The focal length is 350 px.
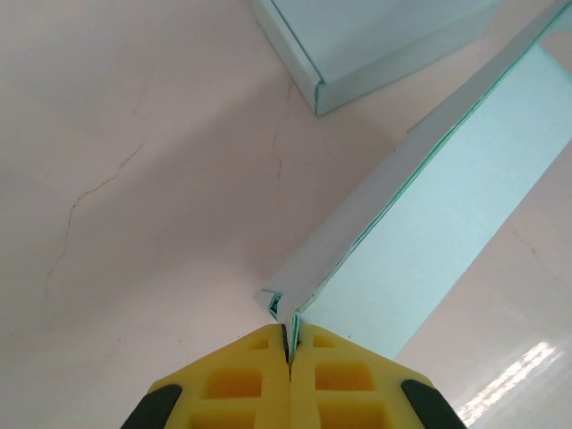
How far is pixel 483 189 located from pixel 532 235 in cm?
16.1

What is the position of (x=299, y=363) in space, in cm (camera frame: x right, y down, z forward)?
(0.3, 3.0, 7.0)

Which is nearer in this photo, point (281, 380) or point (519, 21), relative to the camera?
point (281, 380)

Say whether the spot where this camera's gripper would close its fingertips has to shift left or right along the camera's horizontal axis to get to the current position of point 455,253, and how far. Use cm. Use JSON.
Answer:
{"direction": "right", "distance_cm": 5.7}

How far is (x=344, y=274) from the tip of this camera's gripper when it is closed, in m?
0.028

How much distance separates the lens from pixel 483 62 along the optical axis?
277 mm

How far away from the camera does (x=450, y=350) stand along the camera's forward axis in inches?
9.10

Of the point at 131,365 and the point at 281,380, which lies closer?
the point at 281,380

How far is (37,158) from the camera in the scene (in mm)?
271

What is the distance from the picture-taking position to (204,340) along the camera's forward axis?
0.780 ft

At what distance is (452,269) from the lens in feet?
0.395

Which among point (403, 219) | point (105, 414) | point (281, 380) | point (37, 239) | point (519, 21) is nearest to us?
point (281, 380)

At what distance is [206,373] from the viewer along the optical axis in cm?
6.7

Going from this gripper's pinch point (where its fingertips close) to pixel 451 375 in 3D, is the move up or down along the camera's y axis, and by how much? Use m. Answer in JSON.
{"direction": "down", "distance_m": 0.071}

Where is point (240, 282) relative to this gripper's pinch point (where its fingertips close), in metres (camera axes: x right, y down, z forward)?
(-0.033, 0.013, 0.152)

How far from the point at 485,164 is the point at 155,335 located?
22.2cm

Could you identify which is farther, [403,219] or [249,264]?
[249,264]

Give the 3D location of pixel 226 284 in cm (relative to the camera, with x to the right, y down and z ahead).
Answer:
(-4.2, 4.9, 24.5)

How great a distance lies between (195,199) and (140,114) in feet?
0.277

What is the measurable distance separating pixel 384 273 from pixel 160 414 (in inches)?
3.11

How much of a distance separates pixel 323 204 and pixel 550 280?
0.163 meters

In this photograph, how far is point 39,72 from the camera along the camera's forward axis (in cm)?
28.7

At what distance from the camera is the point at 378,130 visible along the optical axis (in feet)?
0.872

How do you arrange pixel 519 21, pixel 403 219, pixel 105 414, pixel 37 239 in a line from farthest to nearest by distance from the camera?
1. pixel 519 21
2. pixel 37 239
3. pixel 105 414
4. pixel 403 219

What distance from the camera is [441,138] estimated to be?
0.122 meters

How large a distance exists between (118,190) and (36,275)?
0.083 meters

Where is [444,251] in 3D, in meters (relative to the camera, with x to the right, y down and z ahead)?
(0.054, 0.013, 0.120)
